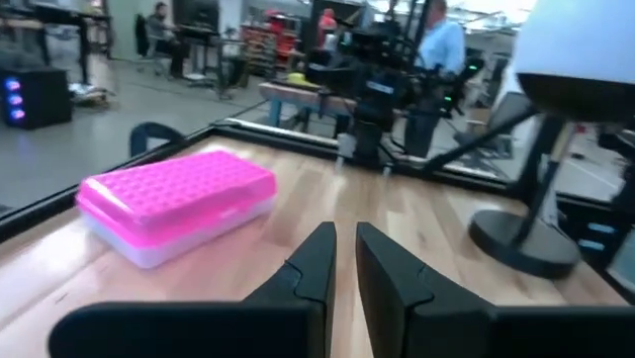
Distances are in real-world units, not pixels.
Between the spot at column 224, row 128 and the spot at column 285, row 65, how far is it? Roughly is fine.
approx. 4417 millimetres
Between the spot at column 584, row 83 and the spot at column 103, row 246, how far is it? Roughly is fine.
approx. 607 millimetres
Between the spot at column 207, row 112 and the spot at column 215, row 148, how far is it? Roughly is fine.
approx. 3724 millimetres
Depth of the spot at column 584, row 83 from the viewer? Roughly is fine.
approx. 408 millimetres
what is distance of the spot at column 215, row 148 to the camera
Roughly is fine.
approx. 703 millimetres
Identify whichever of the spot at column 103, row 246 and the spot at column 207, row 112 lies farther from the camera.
the spot at column 207, row 112
